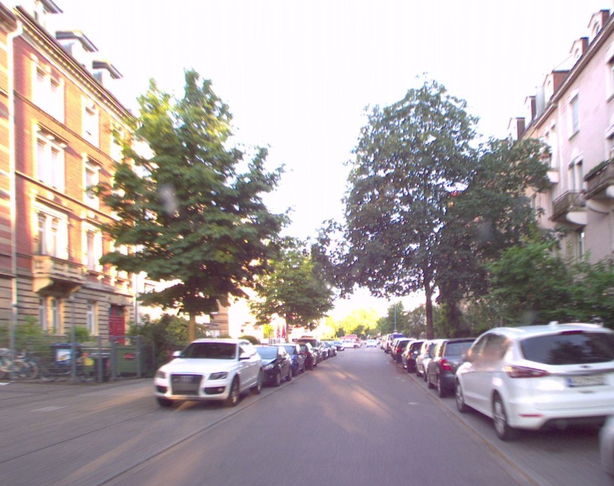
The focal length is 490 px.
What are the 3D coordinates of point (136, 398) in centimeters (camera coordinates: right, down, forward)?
(-465, 431, 1380)

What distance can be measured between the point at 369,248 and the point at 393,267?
2.43 m

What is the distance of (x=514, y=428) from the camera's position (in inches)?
248

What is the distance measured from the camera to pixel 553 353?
6074 mm

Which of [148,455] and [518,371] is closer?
[518,371]

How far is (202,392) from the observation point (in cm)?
1132

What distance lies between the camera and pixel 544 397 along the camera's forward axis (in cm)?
588

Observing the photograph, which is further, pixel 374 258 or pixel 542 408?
pixel 374 258

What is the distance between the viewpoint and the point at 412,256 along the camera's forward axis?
24.5 metres

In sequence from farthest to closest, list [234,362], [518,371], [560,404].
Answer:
[234,362]
[518,371]
[560,404]

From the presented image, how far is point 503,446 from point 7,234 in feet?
76.5

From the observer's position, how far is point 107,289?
30636 mm

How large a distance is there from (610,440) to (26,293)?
2508cm

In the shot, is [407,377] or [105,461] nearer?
[105,461]

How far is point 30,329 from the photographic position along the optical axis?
72.9ft

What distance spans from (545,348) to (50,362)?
57.2 ft

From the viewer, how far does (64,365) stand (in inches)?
725

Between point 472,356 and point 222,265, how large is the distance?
8.95 m

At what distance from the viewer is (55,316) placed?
26178 millimetres

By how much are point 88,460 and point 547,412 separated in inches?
245

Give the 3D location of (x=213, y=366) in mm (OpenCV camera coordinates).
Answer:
(-2187, 2960, 11857)

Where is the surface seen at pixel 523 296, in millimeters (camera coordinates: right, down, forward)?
(6876, 1656, 14842)

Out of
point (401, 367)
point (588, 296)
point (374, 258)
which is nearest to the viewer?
point (588, 296)
